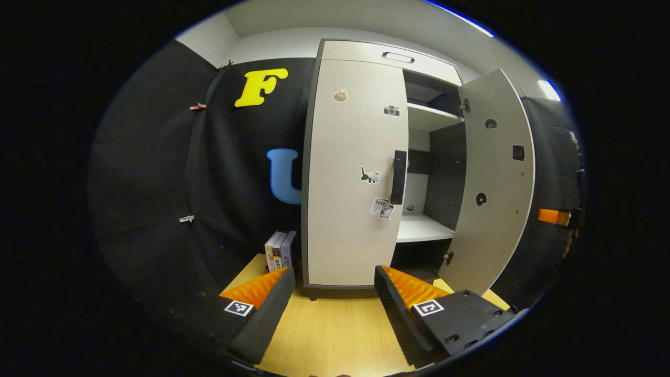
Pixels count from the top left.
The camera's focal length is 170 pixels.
Say the depth of the spot at pixel x=287, y=253.
Answer: 21.9 in.
How far into the scene is the spot at pixel x=212, y=147, counting from the camera?
Answer: 27.9 in.
The spot at pixel x=398, y=132 closer than 6 in to the lens? Answer yes or no.
Answer: No.
Which of the spot at pixel x=348, y=266 and the spot at pixel x=313, y=118 is at the greater distance from the camera?
Answer: The spot at pixel x=348, y=266.
For this image, is the spot at pixel x=261, y=214 less than 60 in away from the camera? Answer yes or no.
Answer: Yes.
